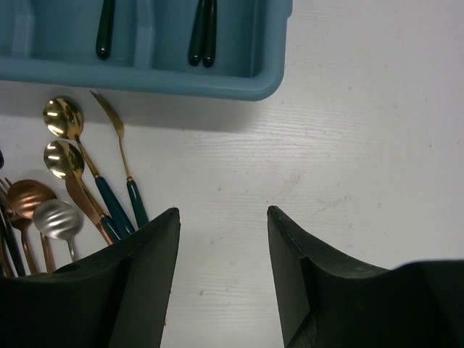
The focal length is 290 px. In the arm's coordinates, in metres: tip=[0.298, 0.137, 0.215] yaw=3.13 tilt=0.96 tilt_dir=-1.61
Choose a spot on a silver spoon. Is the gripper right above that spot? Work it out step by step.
Silver spoon: pixel (56, 219)
Spot straight below the gripper: (222, 205)
Gap right in the picture ~ -0.183 m
Gap up in the picture ~ -0.014 m
Picture right, in the arm's axes = (cos(yaw), sin(yaw)) = (cos(3.13), sin(3.13)) = (-1.000, 0.012)
Picture up, in the arm's axes = (-sin(yaw), cos(yaw)) = (-0.012, -1.000)
Move = gap right * picture right + gap up * picture up = -0.183 * (-1.000, 0.012) + (-0.014) * (-0.012, -1.000) = (0.183, 0.012) m
Target = tip + move = (0.298, 0.137) + (0.183, 0.012) = (0.481, 0.149) m
Distance to move = sqrt(0.183**2 + 0.012**2) = 0.183 m
Lined up (within 0.02 m)? 0.183 >= 0.02, so no
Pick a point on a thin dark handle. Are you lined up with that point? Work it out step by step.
Thin dark handle: pixel (105, 29)
Spot straight below the gripper: (222, 205)
Gap right in the picture ~ -0.132 m
Gap up in the picture ~ 0.201 m
Picture right, in the arm's axes = (cos(yaw), sin(yaw)) = (cos(3.13), sin(3.13)) = (-1.000, 0.012)
Picture up, in the arm's axes = (-sin(yaw), cos(yaw)) = (-0.012, -1.000)
Move = gap right * picture right + gap up * picture up = -0.132 * (-1.000, 0.012) + 0.201 * (-0.012, -1.000) = (0.130, -0.203) m
Target = tip + move = (0.298, 0.137) + (0.130, -0.203) = (0.428, -0.066) m
Distance to move = sqrt(0.130**2 + (-0.203)**2) = 0.241 m
Lined up (within 0.02 m)? 0.241 >= 0.02, so no
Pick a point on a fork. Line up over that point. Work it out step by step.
Fork: pixel (19, 222)
Spot straight below the gripper: (222, 205)
Gap right in the picture ~ -0.231 m
Gap up in the picture ~ -0.019 m
Picture right, in the arm's axes = (cos(yaw), sin(yaw)) = (cos(3.13), sin(3.13)) = (-1.000, 0.012)
Picture up, in the arm's axes = (-sin(yaw), cos(yaw)) = (-0.012, -1.000)
Move = gap right * picture right + gap up * picture up = -0.231 * (-1.000, 0.012) + (-0.019) * (-0.012, -1.000) = (0.231, 0.016) m
Target = tip + move = (0.298, 0.137) + (0.231, 0.016) = (0.529, 0.153) m
Distance to move = sqrt(0.231**2 + 0.016**2) = 0.232 m
Lined up to begin with (within 0.02 m)? 0.232 >= 0.02, so no
